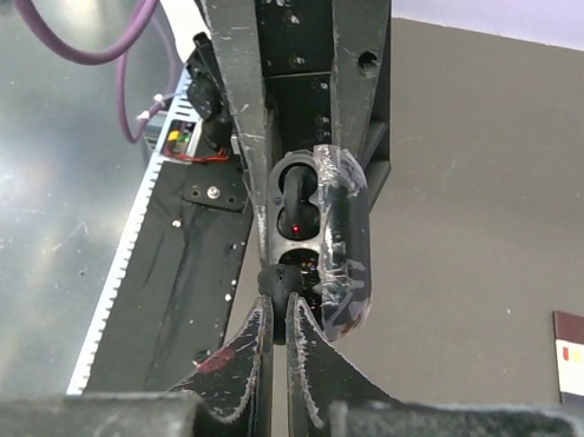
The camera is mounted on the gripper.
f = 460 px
How far does point (400, 233) lie from the point of view of this shot (cm)? ~51.2 centimetres
Depth difference? point (494, 350) vs. point (225, 13). [cm] ~27.6 centimetres
Under 30 centimetres from the camera, point (116, 200)? (yes/no) no
Depth estimate for point (427, 197), please. [cm] ~53.5 centimetres
Tell me which of point (248, 53) and point (446, 296) is more distant from the lens. point (446, 296)
